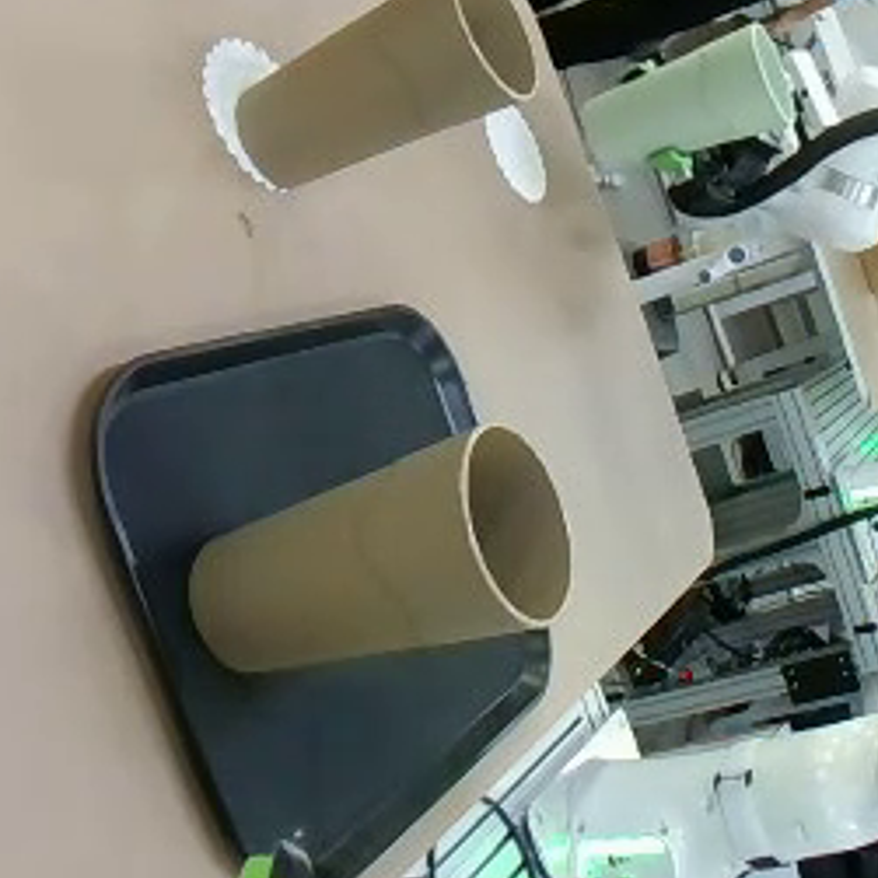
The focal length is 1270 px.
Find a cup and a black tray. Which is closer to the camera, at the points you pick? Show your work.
Cup: at (435, 550), depth: about 48.8 cm
Black tray: at (327, 757), depth: about 61.3 cm
Compare the depths: 48.8 < 61.3
Answer: cup
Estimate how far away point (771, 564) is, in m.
2.94
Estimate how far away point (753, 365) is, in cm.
333.2
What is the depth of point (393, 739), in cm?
66.8
